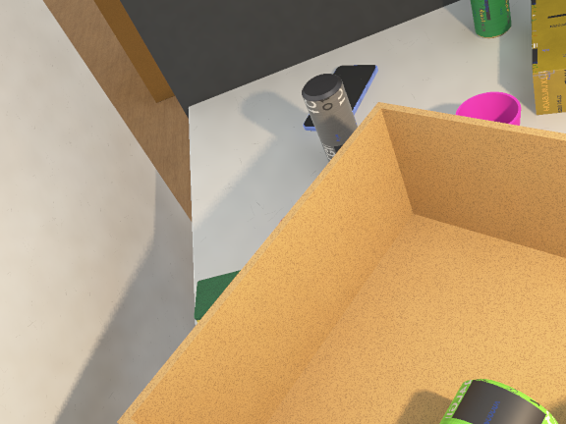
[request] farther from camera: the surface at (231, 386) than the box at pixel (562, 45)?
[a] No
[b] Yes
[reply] [a] No
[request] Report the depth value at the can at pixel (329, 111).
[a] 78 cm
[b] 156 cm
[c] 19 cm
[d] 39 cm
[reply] [a] 78 cm
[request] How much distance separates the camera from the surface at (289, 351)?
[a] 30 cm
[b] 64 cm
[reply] [b] 64 cm
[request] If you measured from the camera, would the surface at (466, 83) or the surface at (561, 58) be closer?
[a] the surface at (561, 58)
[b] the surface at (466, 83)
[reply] [a] the surface at (561, 58)
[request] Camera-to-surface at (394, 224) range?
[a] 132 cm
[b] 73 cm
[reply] [b] 73 cm
